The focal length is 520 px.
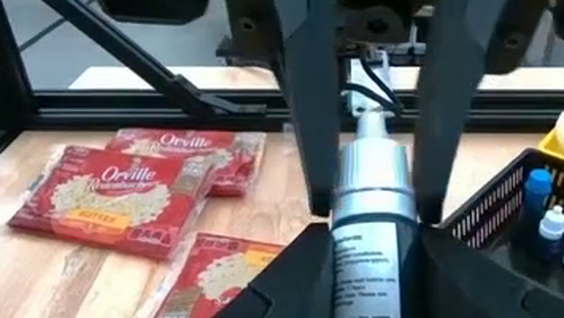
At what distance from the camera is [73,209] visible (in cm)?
47.2

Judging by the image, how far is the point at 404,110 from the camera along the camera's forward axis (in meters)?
0.579

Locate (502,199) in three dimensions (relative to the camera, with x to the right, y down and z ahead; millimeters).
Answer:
(186, 34, 418)

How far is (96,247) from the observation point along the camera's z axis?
45.1 cm

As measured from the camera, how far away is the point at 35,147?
600mm

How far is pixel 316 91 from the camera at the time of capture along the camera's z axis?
0.341 ft

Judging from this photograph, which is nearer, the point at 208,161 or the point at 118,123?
the point at 208,161

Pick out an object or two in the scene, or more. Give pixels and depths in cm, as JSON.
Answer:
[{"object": "silver cylinder", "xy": [369, 248], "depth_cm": 8.8}]

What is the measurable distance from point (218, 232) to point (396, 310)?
0.380 m

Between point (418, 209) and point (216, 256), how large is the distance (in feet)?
1.059

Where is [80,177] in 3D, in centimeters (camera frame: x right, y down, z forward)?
(-19.0, 1.7, 50.2)

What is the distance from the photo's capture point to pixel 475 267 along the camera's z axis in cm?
8.0

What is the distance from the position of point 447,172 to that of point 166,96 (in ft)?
1.713

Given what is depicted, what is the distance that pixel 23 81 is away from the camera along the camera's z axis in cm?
61.0

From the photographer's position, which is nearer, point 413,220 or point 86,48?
point 413,220

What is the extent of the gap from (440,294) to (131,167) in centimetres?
45.5

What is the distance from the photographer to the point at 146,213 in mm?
457

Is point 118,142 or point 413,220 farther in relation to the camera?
point 118,142
